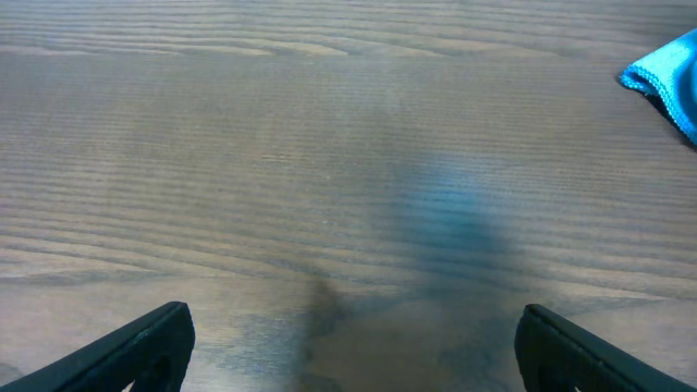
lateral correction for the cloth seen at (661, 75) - right
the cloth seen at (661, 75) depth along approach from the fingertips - 0.165 m
